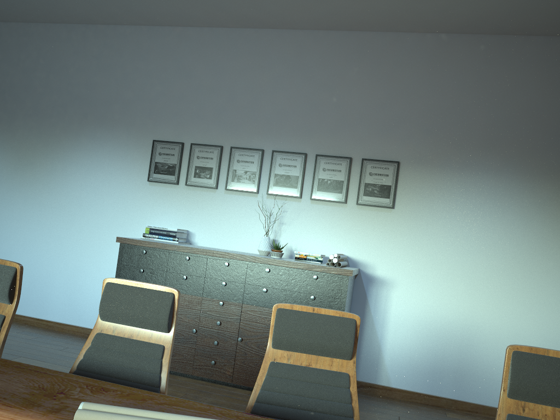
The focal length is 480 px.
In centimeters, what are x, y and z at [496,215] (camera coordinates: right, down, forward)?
(211, -16, 472)

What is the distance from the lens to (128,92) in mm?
5720

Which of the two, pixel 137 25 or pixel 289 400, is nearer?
pixel 289 400

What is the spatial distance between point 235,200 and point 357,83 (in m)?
1.80

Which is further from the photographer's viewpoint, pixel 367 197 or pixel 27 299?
pixel 27 299

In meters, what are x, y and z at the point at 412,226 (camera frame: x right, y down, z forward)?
(1.33, -0.06, 4.90)

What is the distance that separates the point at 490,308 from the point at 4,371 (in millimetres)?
4227

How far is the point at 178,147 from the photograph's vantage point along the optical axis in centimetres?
551

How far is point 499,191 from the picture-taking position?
472 centimetres

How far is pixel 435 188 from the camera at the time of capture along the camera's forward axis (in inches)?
191

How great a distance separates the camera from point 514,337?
4628mm

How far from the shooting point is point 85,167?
5803 mm

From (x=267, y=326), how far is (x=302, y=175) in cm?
167

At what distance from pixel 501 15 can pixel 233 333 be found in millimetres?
3820

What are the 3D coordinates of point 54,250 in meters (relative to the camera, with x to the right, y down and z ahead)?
(-2.71, 0.21, 5.84)

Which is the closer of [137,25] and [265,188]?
[265,188]

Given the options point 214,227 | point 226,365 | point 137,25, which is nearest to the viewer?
point 226,365

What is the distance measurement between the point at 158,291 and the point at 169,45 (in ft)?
14.0

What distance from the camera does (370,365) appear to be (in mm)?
4921

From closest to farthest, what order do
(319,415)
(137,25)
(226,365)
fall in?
(319,415) → (226,365) → (137,25)

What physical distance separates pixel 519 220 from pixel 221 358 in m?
3.13

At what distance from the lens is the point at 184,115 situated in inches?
218

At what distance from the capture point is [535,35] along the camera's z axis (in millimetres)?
4712
